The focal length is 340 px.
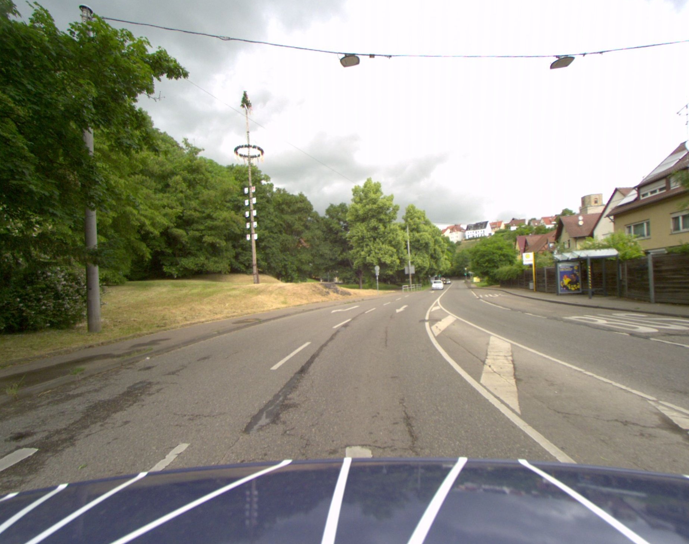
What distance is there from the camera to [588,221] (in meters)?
48.7

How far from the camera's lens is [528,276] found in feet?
111

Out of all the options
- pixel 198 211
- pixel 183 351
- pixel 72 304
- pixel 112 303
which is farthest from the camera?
pixel 198 211

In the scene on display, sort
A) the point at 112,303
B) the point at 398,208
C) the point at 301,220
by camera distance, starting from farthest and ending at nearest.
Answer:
the point at 301,220 → the point at 398,208 → the point at 112,303

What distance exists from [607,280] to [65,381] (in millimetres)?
24584

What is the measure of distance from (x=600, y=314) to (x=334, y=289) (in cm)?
2076

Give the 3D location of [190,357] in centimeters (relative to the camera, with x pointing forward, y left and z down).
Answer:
(820, 373, 207)

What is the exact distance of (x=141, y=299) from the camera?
18.9 metres

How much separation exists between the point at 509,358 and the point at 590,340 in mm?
3424

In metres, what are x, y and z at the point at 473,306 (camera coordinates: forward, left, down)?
(21.07, -8.08, 2.14)

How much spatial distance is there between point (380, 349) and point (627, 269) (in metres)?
16.1

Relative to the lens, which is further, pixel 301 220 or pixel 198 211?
pixel 301 220

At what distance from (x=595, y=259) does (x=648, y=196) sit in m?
13.8

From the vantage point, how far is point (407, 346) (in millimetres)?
8831

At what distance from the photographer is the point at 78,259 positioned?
316 inches

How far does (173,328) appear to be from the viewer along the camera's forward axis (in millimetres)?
12256

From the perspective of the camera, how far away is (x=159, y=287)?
27.4 metres

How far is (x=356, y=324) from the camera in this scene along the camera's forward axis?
1375 centimetres

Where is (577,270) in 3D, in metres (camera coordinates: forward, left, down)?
(22.14, -15.27, -0.06)

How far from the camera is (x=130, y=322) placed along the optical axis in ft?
40.7

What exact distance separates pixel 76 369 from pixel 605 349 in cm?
1155

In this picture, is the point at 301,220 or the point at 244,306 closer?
the point at 244,306

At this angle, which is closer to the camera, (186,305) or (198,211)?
(186,305)
